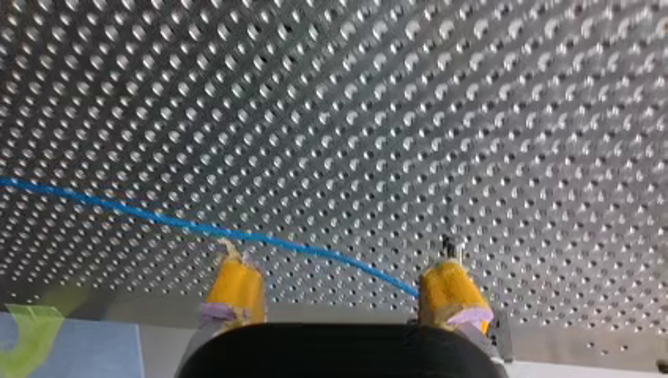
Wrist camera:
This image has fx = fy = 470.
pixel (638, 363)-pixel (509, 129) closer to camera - Pixel (509, 129).
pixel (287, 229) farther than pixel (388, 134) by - 0.077 m.
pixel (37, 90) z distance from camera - 0.362 m.
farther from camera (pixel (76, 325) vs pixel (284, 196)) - Pixel (76, 325).
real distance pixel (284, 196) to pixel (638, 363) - 0.382 m.
